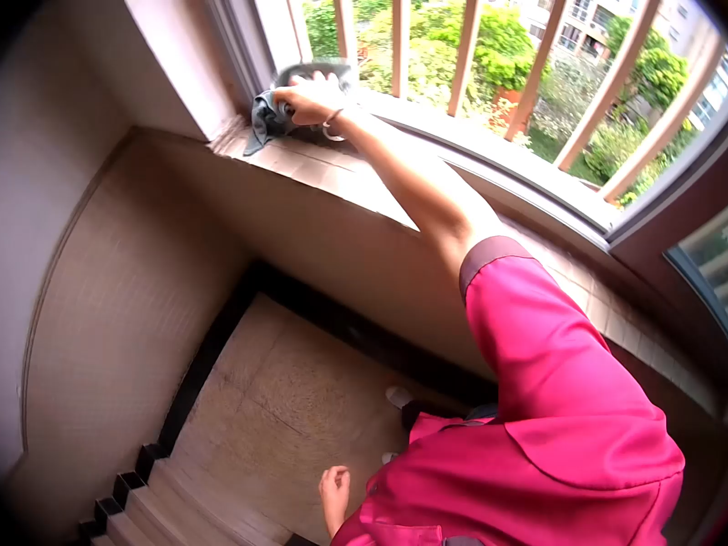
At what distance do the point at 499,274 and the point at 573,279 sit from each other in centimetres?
26.7

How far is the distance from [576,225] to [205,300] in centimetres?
141.8

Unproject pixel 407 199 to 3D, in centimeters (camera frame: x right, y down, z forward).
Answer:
(4.3, -7.3, 26.7)

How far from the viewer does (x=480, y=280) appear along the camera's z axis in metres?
0.188

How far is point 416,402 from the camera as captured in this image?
1.142 meters

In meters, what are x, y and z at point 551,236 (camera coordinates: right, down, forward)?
(0.272, -0.055, 0.337)

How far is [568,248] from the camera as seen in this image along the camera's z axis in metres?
0.331

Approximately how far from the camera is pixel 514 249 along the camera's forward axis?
7.54 inches

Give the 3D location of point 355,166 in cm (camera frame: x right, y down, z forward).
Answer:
(-1.4, -16.3, 40.7)

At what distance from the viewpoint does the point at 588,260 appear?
319mm

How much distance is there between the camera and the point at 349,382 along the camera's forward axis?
47.69 inches

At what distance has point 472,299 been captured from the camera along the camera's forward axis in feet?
0.628

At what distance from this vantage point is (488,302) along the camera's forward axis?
178mm

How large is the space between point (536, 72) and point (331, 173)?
14.51 inches

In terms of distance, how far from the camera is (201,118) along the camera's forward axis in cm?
37.5
